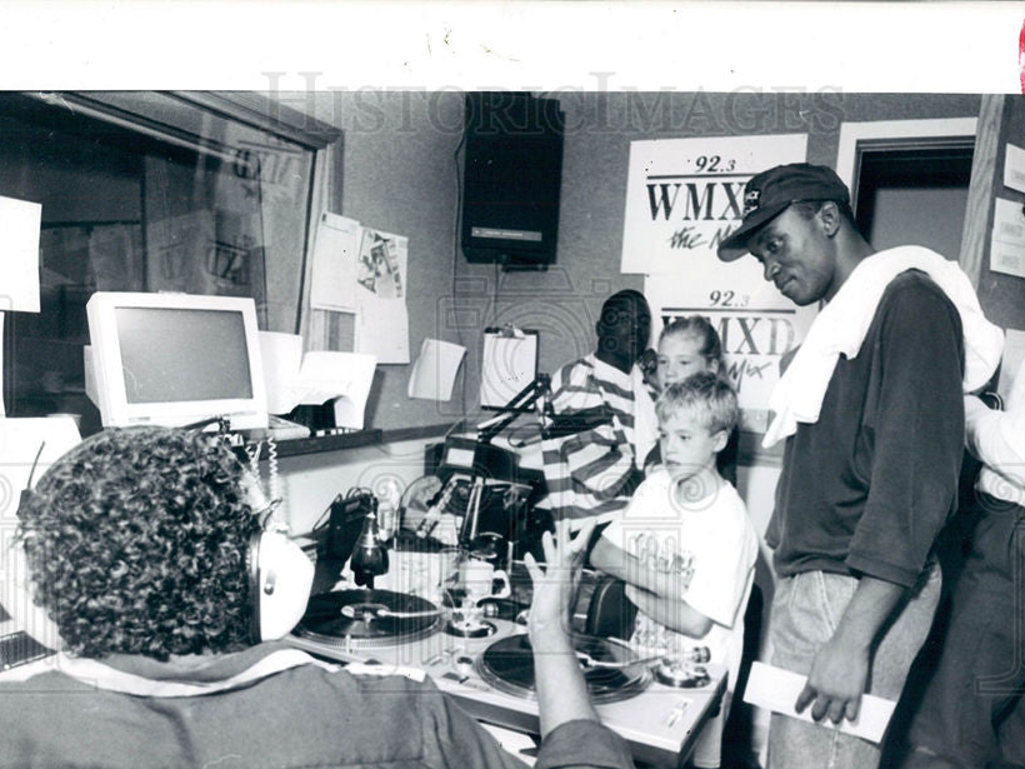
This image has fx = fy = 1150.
The distance from the computer monitor @ column 174, row 359 to the vinyl record @ column 598, row 679 is 1.0 metres.
Along the camera's viewing axis, the vinyl record @ column 598, row 679 is 2.1 metres out.
The camera's distance to the computer monitor @ column 174, row 359 comes out to 2.1 metres.
The distance between the lens and the dark trousers @ column 1010, row 659 is 2.1 metres.
Relative to the camera, the white towel on shoulder @ column 855, row 325 sits at a depth of 2.1 metres.
The distance between the lens and pixel column 280, row 264 is 2.1 metres.
Looking through the camera, pixel column 13, row 230 is about 2.0 metres away.
